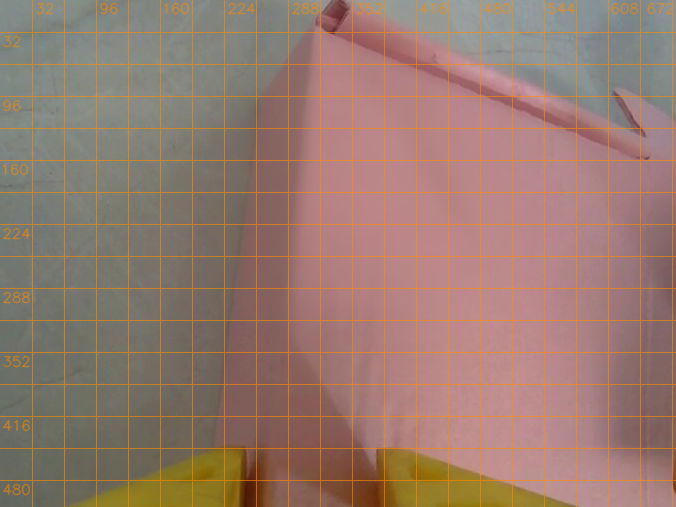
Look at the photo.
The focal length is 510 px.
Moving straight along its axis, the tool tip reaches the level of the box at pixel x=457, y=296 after 2.6 centimeters.
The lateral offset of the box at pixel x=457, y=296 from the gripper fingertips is 3.1 centimeters right.
